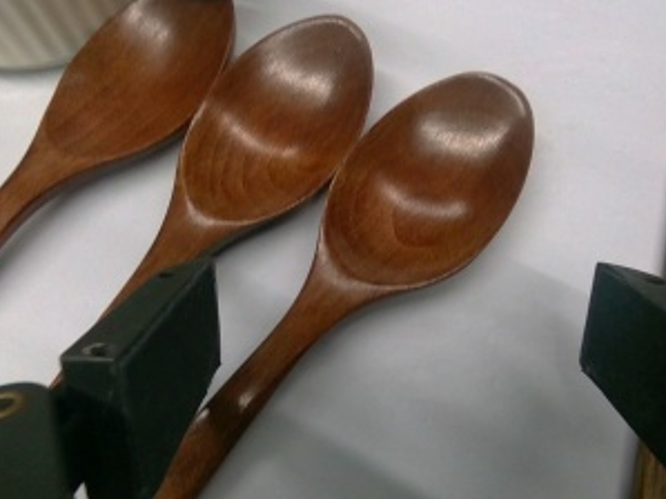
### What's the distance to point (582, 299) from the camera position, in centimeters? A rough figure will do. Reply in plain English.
Point (582, 299) appears at a camera distance of 12 cm.

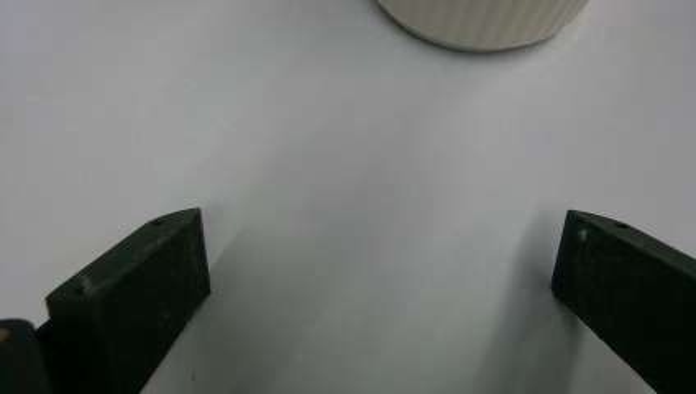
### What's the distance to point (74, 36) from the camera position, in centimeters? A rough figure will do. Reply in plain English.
Point (74, 36) appears at a camera distance of 13 cm.

